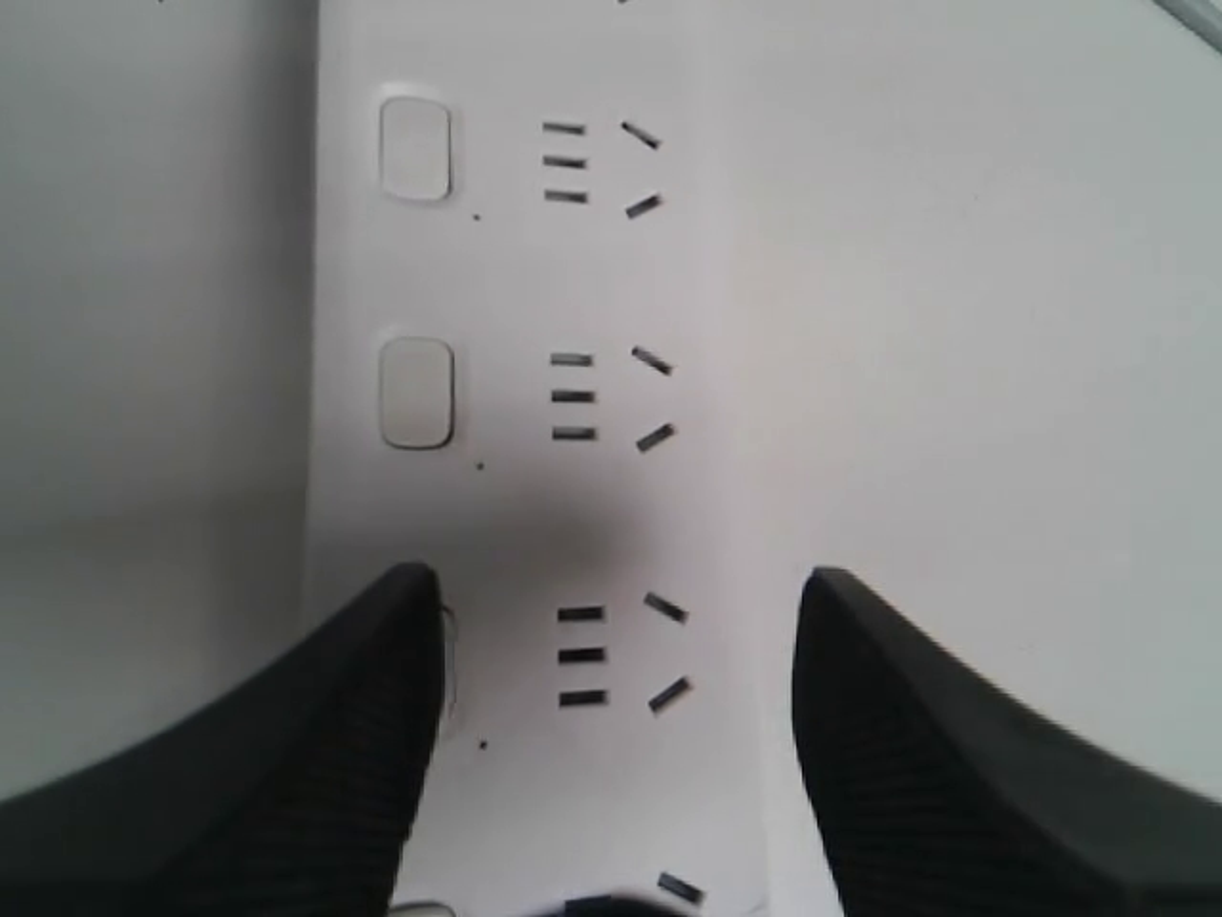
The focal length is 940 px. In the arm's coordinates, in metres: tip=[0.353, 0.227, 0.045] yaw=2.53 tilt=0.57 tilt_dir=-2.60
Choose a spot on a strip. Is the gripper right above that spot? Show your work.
Strip: pixel (680, 686)
Where the gripper would land: (566, 659)
Error right in the picture ≈ 0.020 m
Error up in the picture ≈ -0.004 m
Picture right, in the arm's axes = (cos(yaw), sin(yaw)) = (cos(2.53), sin(2.53)) = (-0.819, 0.574)
Picture up, in the arm's axes = (-sin(yaw), cos(yaw)) = (-0.574, -0.819)
Move = error right · picture right + error up · picture up = 0.020 · (-0.819, 0.574) + (-0.004) · (-0.574, -0.819) = (-0.014, 0.015) m
Target = tip + move = (0.353, 0.227) + (-0.014, 0.015) = (0.339, 0.242) m
Length of the move = √((-0.014)² + 0.015²) = 0.021 m
Lined up (within 0.02 m)? 0.021 ≥ 0.02, so no
